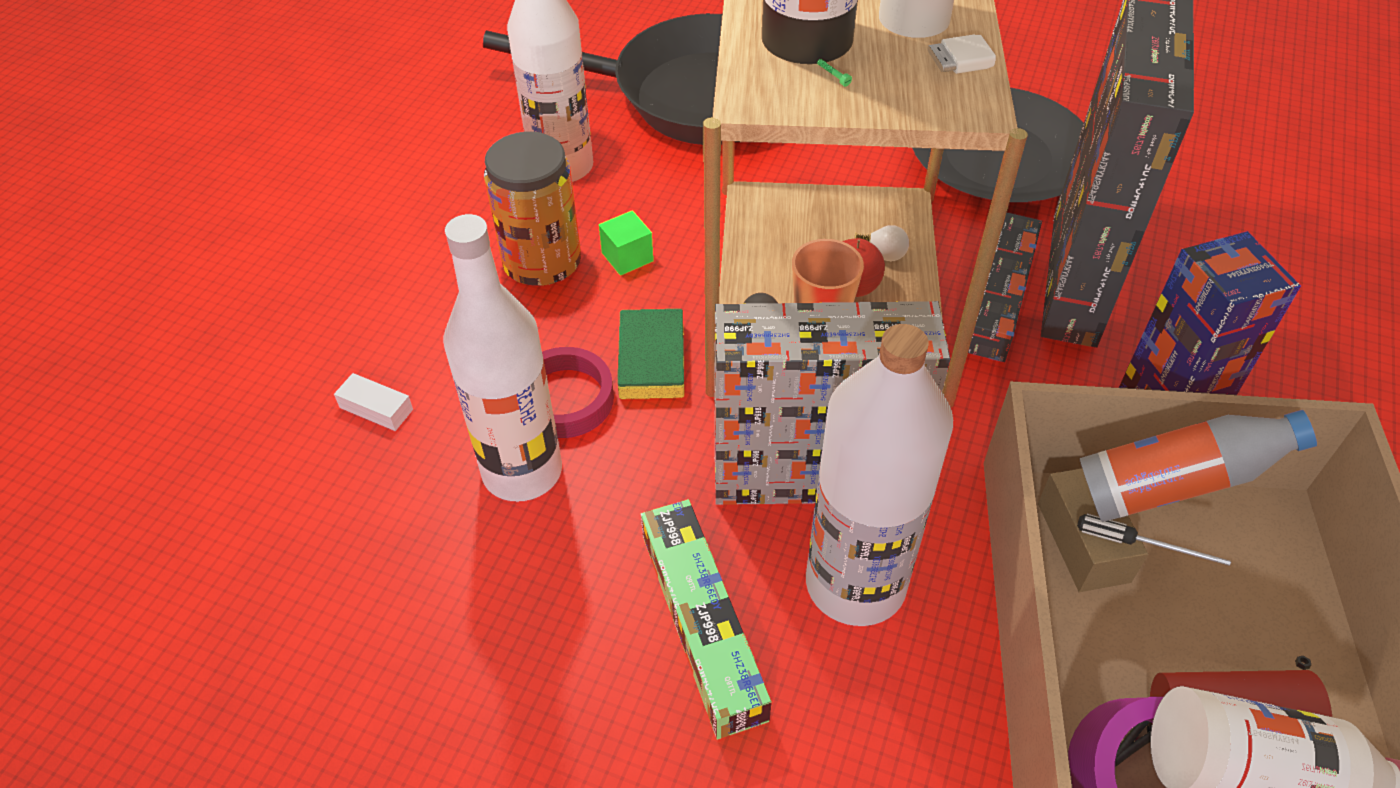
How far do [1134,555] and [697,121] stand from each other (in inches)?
29.31

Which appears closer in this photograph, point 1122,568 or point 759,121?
point 759,121

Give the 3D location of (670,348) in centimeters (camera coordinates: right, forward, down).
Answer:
(-2.9, 109.0, -4.5)

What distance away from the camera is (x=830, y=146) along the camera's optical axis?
1.328 meters

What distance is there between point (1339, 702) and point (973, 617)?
290 mm

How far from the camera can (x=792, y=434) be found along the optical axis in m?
0.921

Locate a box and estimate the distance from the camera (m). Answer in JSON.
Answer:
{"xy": [705, 620], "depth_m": 0.885}

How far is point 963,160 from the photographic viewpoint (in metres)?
1.303

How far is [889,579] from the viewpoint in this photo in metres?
0.869

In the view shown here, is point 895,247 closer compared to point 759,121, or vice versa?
point 759,121

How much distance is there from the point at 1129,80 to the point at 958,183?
34.4 cm

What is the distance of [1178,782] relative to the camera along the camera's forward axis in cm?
71.3

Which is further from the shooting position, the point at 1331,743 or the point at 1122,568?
the point at 1122,568

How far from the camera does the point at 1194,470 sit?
0.853 metres

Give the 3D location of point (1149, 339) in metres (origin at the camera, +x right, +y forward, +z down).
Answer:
(0.411, 1.002, -0.050)

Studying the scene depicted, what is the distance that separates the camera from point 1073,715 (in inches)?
34.28

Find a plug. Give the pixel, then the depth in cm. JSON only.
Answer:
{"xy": [962, 54], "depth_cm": 87.0}

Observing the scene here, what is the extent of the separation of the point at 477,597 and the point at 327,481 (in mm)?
198

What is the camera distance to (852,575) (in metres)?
0.865
